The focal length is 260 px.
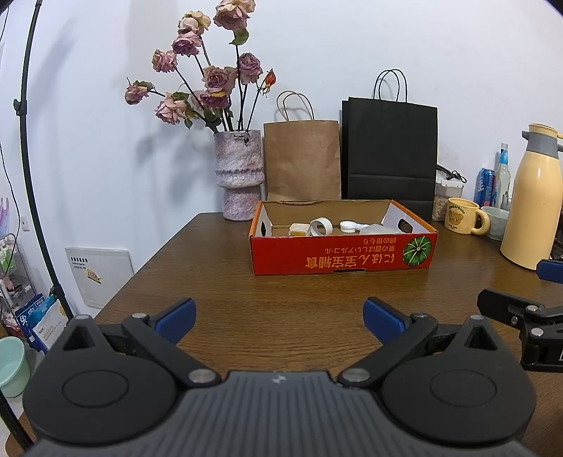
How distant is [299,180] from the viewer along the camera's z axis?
0.719 metres

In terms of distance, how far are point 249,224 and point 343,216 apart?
246 mm

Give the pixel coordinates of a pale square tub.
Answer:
(298,229)

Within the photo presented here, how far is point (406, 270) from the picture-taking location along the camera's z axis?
0.441 meters

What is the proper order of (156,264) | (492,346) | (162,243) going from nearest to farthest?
1. (492,346)
2. (156,264)
3. (162,243)

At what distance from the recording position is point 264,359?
0.273 meters

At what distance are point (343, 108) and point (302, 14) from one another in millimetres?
343

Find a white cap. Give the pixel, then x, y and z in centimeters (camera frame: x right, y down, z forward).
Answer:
(348,225), at (16.6, -2.2, 62.2)

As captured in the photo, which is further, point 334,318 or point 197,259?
point 197,259

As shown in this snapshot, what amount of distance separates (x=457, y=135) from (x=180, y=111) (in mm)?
840

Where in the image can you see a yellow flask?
(531,200)

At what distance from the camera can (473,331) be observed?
7.6 cm

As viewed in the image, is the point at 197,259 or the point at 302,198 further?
the point at 302,198

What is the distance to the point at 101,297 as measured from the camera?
3.387ft

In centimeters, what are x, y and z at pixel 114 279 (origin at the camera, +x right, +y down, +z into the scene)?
(-72.9, 19.7, 98.2)

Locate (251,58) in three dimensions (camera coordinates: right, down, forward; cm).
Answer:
(-6.5, -40.0, 49.8)

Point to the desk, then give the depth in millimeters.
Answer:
(302, 298), 384 millimeters

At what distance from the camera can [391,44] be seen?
59.9 cm

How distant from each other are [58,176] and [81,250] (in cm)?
35.6

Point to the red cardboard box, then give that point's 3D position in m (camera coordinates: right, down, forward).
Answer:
[343,253], at (0.106, 0.032, 0.431)

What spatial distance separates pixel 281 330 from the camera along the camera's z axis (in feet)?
1.044

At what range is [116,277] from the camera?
3.208 feet

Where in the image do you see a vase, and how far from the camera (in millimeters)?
[240, 179], 669 millimeters
